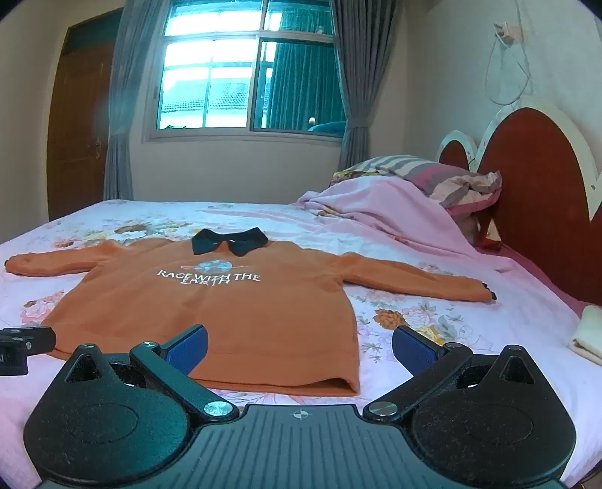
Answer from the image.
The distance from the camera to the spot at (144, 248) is 62.5 cm.
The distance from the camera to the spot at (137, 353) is 7.6 cm.
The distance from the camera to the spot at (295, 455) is 4.3 cm.
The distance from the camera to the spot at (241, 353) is 32.4 cm.
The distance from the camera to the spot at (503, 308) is 48.1 cm.
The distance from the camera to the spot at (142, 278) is 47.0 cm.
